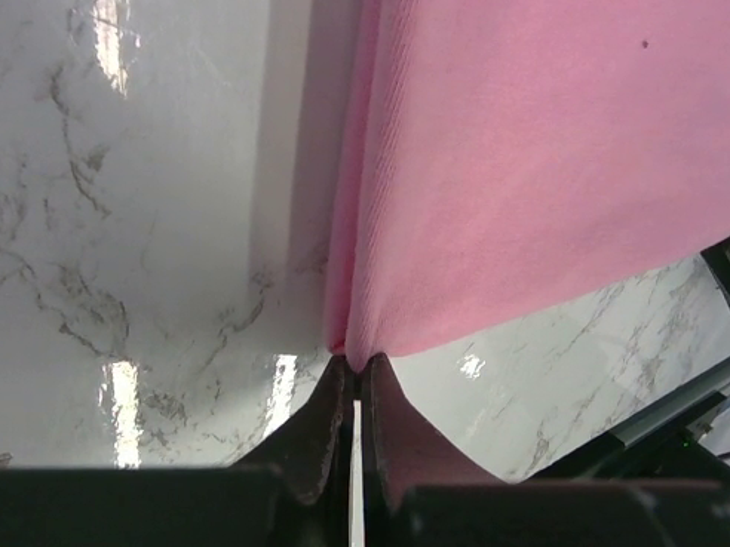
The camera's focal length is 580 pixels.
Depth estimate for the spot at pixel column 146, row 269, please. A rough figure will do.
The image puts the spot at pixel column 146, row 269 at a depth of 0.11 metres.

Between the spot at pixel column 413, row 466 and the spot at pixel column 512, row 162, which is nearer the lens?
Between the spot at pixel column 512, row 162 and the spot at pixel column 413, row 466, the one that comes first in depth is the spot at pixel column 413, row 466.

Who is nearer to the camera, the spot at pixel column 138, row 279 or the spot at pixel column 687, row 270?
Of the two, the spot at pixel column 138, row 279 and the spot at pixel column 687, row 270, the one nearest the camera is the spot at pixel column 138, row 279.

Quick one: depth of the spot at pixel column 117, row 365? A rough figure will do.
Relative to the camera, the spot at pixel column 117, row 365 sits at a depth of 0.12 metres.

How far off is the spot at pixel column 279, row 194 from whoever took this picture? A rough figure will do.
From where the picture was taken, the spot at pixel column 279, row 194 is about 0.12 metres away.

